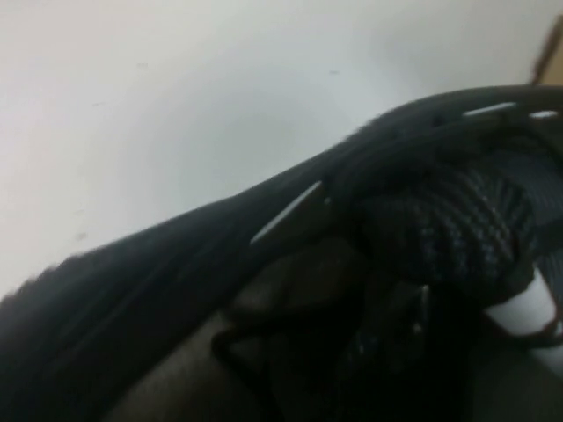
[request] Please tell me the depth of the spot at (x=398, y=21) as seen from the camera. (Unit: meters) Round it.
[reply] 0.44 m
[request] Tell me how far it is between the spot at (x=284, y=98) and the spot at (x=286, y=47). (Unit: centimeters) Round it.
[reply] 5 cm
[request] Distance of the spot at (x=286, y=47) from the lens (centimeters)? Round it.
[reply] 46 cm
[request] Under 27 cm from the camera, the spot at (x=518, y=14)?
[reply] no
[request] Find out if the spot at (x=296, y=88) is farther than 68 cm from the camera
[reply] no
